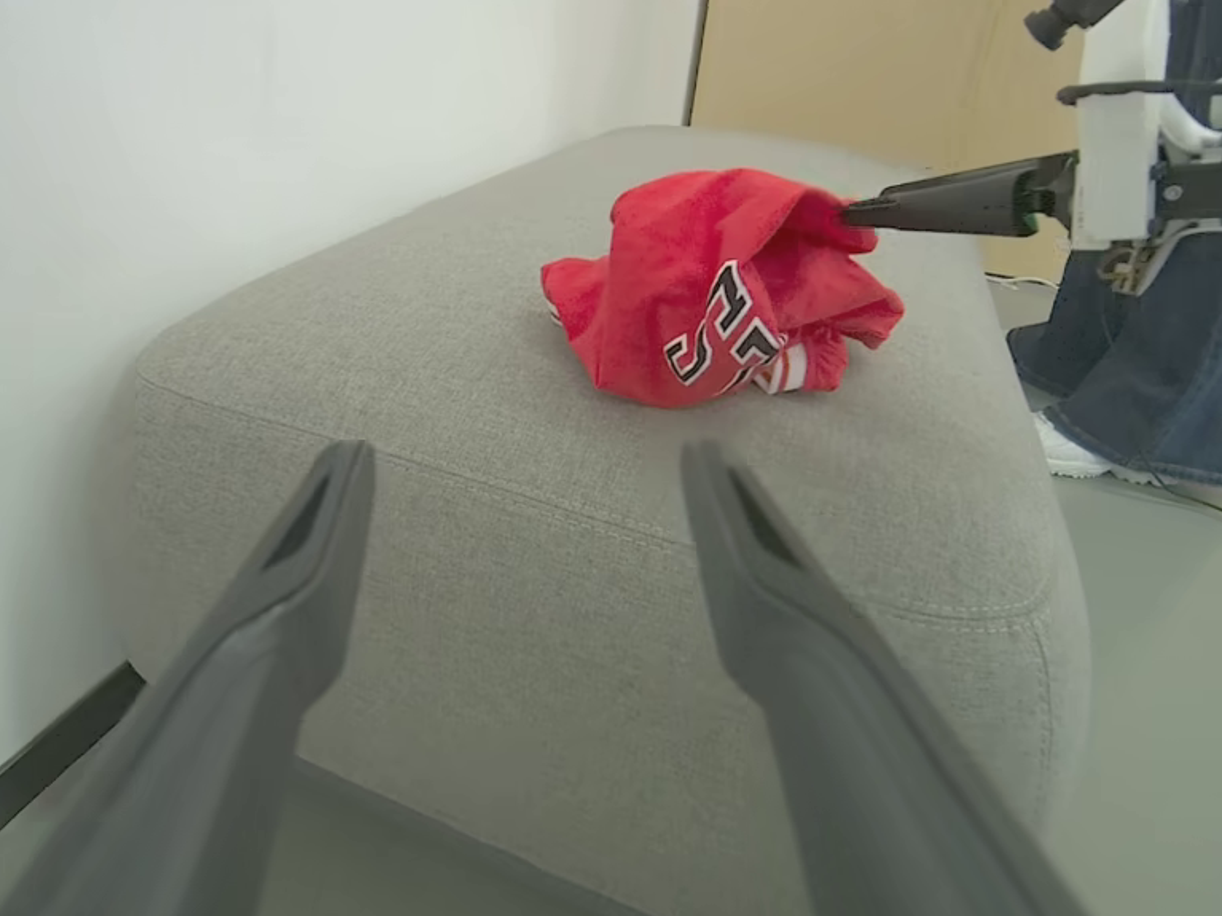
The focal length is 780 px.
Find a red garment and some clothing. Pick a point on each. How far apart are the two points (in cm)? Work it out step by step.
Red garment: pixel (724, 298), depth ≈ 32.2 cm
Clothing: pixel (1162, 365), depth ≈ 90.5 cm
Offset in the image plane ≈ 67.4 cm
Depth offset = 90.5 - 32.2 = 58.3 cm
Total distance = sqrt(offset in the image plane^2 + depth offset^2) = sqrt(67.4^2 + 58.3^2) = 89.1 cm
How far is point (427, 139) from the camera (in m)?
0.77
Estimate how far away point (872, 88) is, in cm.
158.4
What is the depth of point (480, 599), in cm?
34.7
